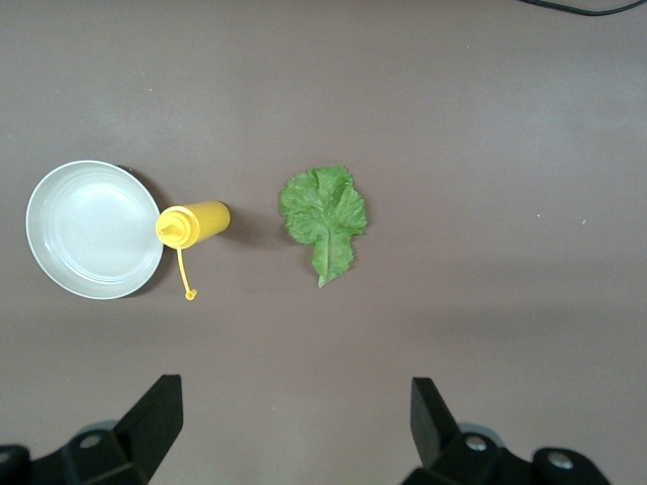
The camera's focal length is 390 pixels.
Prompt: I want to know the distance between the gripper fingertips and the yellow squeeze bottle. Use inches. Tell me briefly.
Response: That's about 11.8 inches.

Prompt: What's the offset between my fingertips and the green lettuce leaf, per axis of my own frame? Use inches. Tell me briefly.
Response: I'd say 0.4 inches to the right, 2.6 inches up and 15.3 inches forward.

